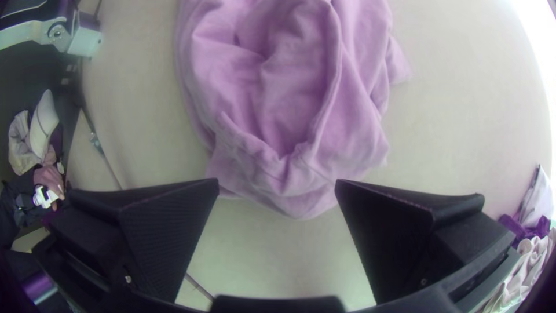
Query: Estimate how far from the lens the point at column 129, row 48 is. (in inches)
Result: Roughly 7.9 inches from the viewpoint.
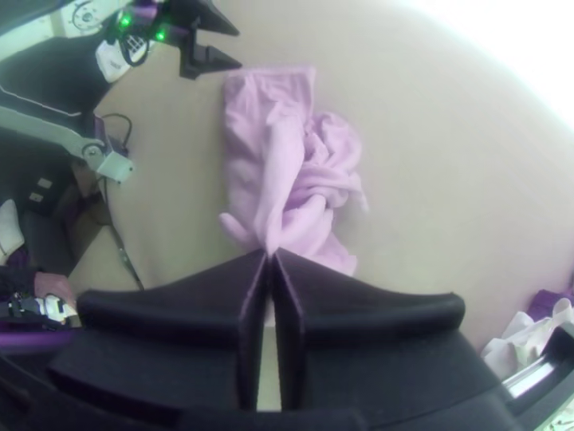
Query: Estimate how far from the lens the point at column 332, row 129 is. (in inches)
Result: Roughly 13.9 inches from the viewpoint.
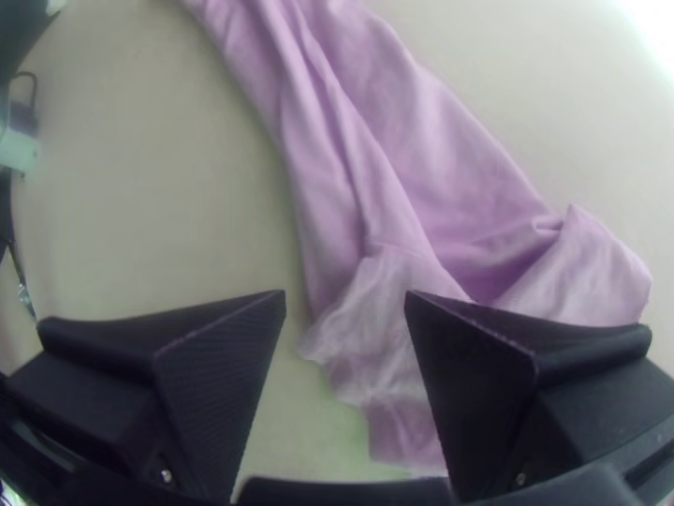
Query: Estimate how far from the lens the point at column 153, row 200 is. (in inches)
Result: Roughly 8.6 inches from the viewpoint.
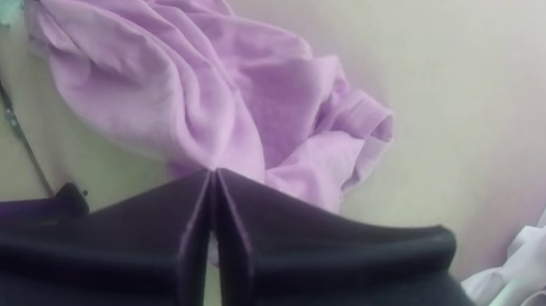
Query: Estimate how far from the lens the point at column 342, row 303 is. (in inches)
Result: Roughly 1.6 inches from the viewpoint.
